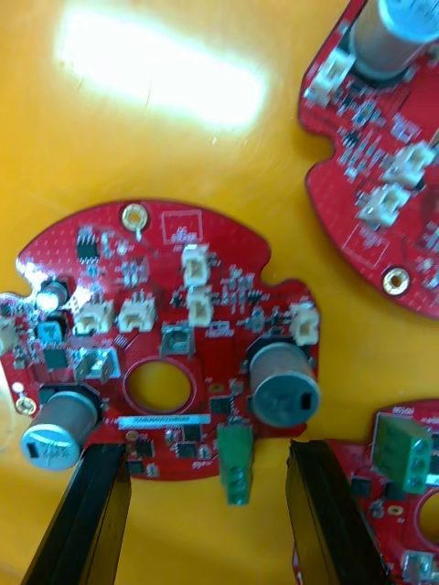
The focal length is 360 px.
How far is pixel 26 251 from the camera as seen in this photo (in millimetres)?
90

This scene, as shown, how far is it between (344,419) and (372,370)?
1.8cm

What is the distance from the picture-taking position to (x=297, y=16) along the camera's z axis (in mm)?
90

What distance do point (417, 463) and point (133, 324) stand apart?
0.085 m

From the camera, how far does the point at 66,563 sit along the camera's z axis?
66mm

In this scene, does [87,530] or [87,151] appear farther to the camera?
[87,151]

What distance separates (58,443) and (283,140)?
0.326 ft

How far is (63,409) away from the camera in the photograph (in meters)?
0.098

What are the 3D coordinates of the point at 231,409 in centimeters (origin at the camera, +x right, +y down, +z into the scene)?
(0.6, 3.7, 10.6)

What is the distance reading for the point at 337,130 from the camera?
0.084 metres

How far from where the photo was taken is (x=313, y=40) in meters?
0.091

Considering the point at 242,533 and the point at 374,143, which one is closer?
the point at 374,143

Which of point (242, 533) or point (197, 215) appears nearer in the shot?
point (197, 215)

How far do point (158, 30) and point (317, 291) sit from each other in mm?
82

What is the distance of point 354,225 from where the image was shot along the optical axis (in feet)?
0.281

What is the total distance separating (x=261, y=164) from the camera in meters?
0.098

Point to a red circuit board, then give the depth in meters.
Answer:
(165, 301), 0.094 meters

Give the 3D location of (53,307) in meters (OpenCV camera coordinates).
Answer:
(-0.040, 0.006, 0.092)
